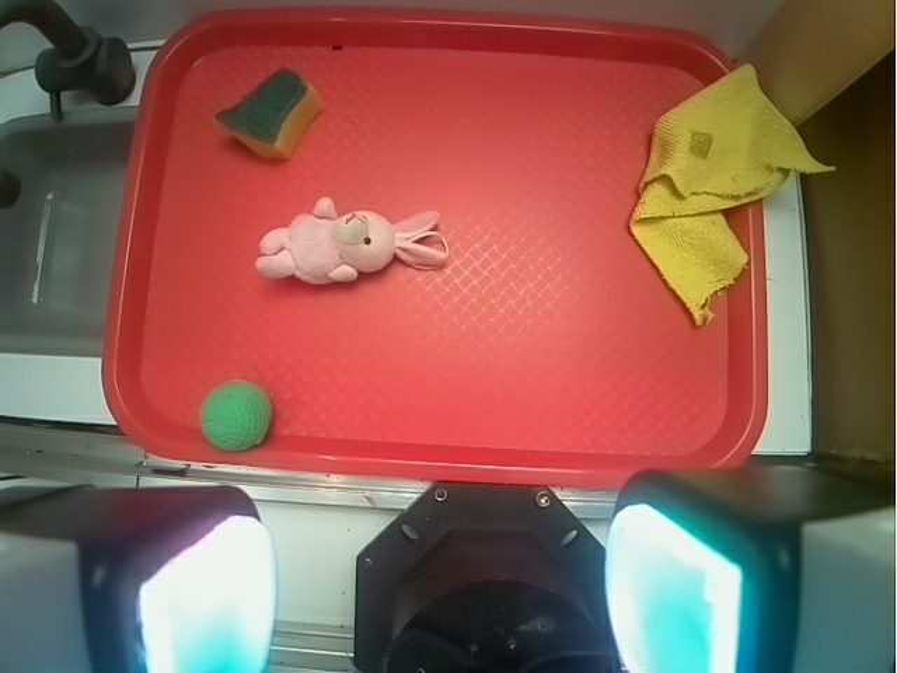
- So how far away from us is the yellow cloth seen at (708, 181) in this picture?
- Approximately 290mm
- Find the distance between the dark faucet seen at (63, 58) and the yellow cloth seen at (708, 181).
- Approximately 447mm
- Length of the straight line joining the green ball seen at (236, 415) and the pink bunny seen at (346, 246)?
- Approximately 115mm
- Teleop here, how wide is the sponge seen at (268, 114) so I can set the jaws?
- Approximately 56mm
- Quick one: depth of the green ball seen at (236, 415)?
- Approximately 259mm
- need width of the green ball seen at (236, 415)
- Approximately 40mm
